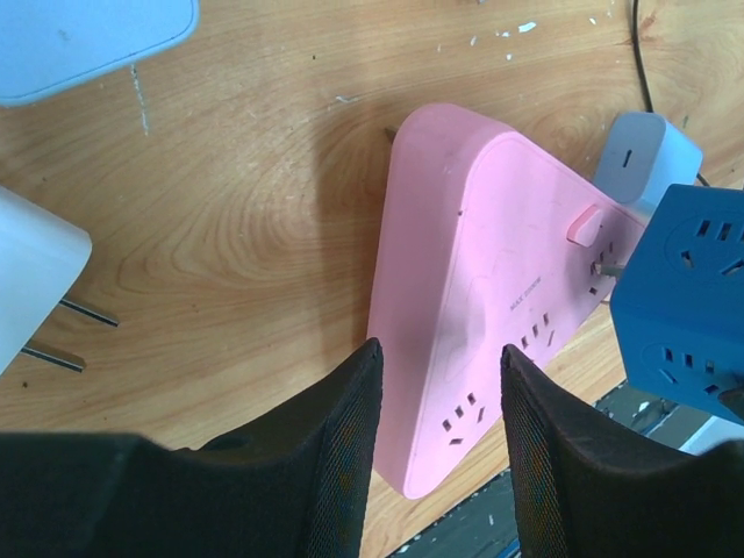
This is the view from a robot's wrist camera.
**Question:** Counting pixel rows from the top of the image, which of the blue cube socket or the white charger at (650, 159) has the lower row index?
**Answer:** the white charger

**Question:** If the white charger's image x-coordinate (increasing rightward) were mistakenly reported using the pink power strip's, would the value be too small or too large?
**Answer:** too small

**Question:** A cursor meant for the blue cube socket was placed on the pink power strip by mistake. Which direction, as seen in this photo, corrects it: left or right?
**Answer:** right

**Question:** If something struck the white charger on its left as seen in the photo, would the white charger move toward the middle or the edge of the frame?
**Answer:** the edge

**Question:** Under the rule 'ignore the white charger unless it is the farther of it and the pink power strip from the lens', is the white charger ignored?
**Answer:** no

